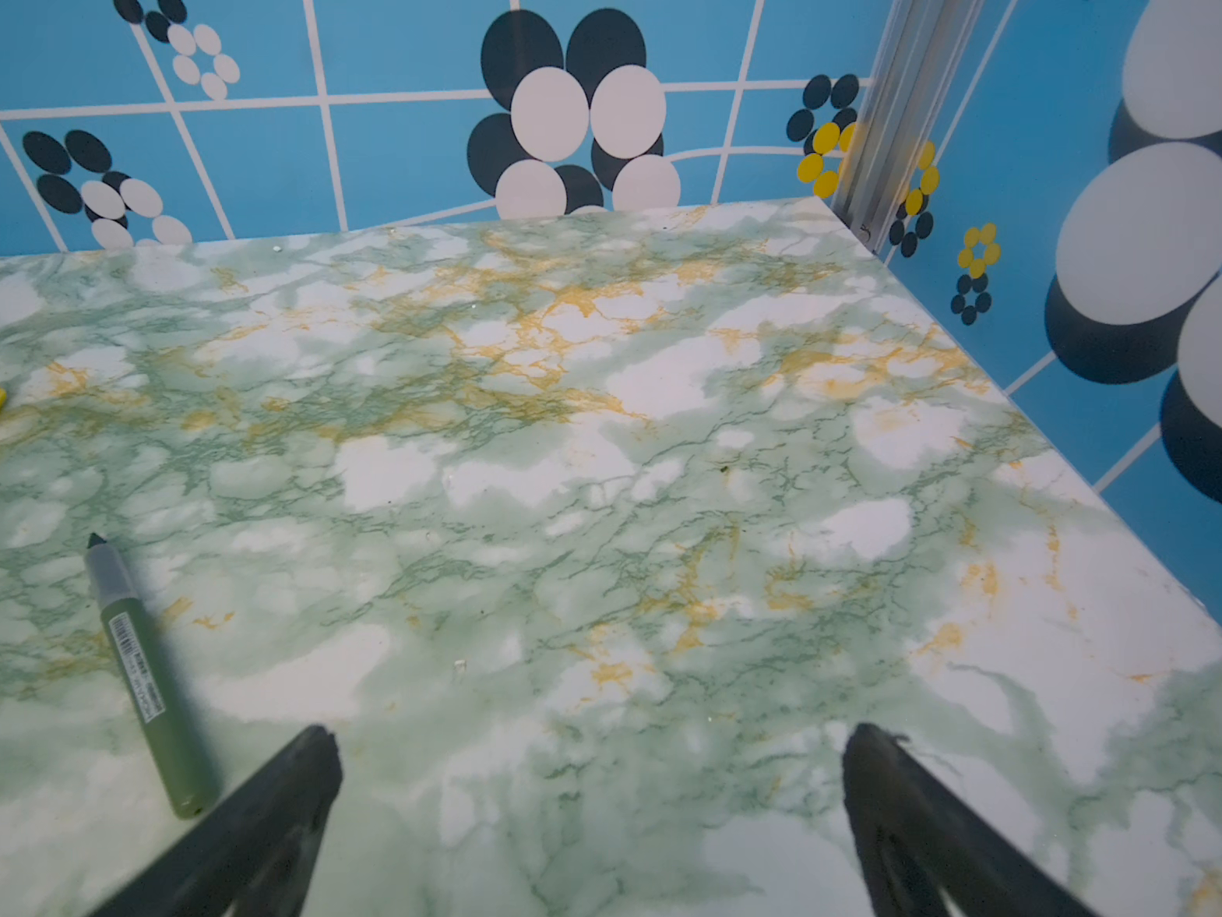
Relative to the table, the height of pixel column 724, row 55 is 81 millimeters.
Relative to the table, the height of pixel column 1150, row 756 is 0 millimeters.
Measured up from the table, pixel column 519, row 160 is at 25 millimeters.
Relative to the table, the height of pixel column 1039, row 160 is 59 millimeters.
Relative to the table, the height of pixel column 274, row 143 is 44 millimeters.
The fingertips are 74 millimeters off the table.
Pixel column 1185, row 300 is 44 millimeters above the table.
